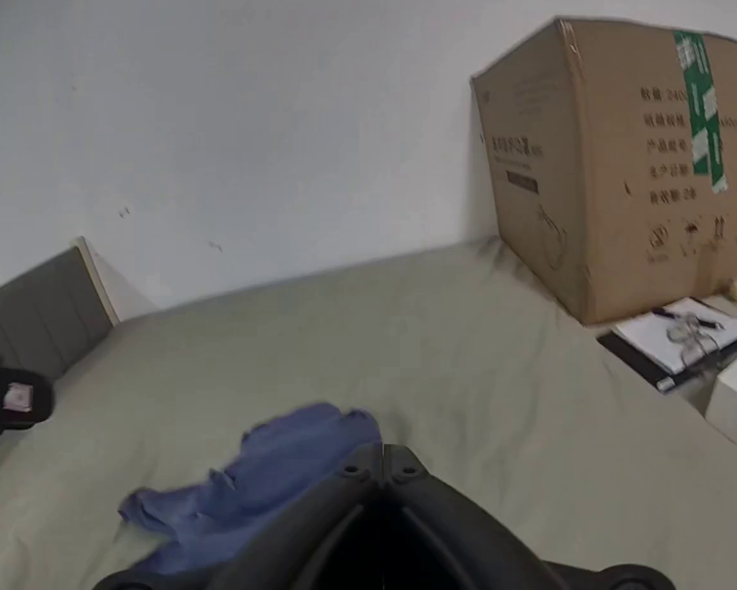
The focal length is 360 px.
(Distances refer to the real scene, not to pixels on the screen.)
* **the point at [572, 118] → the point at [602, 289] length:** 28.3 cm.
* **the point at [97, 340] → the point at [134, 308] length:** 20.4 cm.
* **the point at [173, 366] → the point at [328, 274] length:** 54.1 cm.
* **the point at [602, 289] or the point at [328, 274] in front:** The point at [602, 289].
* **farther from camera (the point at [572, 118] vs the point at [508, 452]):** The point at [572, 118].
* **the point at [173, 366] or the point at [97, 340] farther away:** The point at [97, 340].
